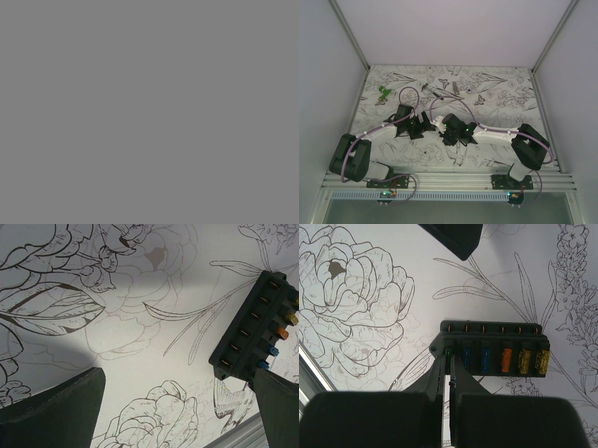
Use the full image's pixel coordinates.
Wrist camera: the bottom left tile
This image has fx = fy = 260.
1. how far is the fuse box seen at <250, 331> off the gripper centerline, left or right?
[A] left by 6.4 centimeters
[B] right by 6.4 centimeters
B
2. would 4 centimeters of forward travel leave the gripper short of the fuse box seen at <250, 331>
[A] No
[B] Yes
B
